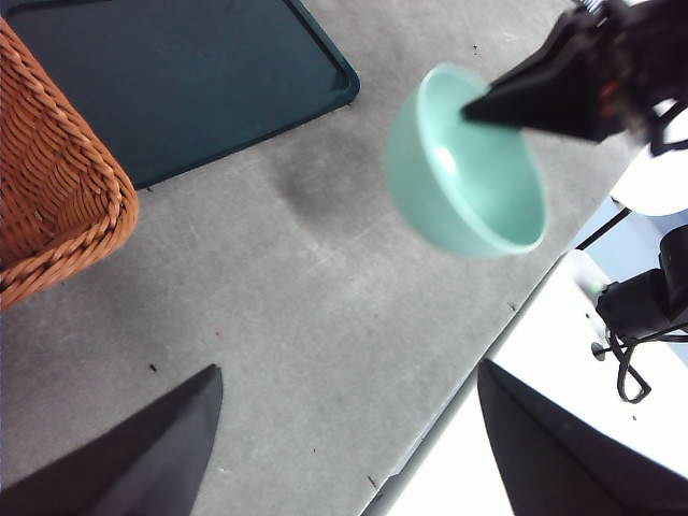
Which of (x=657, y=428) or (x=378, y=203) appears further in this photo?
(x=657, y=428)

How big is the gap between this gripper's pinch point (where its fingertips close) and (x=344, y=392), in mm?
229

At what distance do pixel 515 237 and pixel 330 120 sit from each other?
0.694ft

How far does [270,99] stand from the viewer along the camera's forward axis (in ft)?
1.370

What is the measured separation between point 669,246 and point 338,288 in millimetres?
327

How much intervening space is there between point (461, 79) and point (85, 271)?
26.9 cm

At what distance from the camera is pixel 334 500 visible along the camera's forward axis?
310mm

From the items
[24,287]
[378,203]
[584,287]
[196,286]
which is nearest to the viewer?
[24,287]

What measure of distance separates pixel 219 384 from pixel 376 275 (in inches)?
11.17

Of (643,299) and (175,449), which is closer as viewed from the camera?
(175,449)

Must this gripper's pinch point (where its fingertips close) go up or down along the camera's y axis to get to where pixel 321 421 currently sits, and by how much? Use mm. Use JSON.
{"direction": "down", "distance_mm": 80}

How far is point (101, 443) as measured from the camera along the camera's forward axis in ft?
0.277

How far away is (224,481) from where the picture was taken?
28.4 centimetres

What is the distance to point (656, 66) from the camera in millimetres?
281

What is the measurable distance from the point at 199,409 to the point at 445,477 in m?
0.298

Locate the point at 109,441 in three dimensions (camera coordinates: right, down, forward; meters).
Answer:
(-0.042, 0.032, 0.085)

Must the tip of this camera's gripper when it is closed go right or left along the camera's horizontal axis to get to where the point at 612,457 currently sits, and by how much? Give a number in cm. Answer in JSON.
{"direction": "right", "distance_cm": 4.0}

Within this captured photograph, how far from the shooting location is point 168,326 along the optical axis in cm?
30.4

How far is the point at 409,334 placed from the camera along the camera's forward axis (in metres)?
0.392

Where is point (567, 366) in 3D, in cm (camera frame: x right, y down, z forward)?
(20.4, 10.2, 46.6)

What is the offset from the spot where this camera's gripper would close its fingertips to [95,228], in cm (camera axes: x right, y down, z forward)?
(-12.9, -4.5, 12.1)

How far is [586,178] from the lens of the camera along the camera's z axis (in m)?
0.635

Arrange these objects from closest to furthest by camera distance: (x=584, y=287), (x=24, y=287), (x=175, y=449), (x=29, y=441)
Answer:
(x=175, y=449) → (x=24, y=287) → (x=29, y=441) → (x=584, y=287)

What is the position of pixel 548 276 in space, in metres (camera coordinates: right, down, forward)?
(0.205, 0.019, 0.511)

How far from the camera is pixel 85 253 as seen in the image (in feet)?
0.782

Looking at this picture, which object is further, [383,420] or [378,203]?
[378,203]

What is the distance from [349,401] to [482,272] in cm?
19.5
